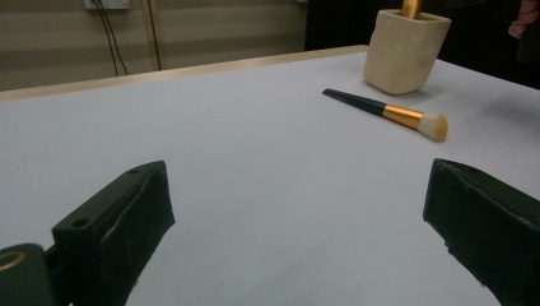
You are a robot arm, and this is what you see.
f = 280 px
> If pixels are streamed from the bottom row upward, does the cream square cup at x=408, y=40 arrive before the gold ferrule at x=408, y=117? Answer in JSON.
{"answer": "no"}
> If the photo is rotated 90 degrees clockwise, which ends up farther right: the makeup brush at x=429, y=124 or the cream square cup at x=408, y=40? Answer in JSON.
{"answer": "the cream square cup"}
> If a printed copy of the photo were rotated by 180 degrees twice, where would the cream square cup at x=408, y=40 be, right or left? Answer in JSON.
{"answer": "right"}
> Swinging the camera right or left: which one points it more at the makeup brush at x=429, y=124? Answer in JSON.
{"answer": "right"}
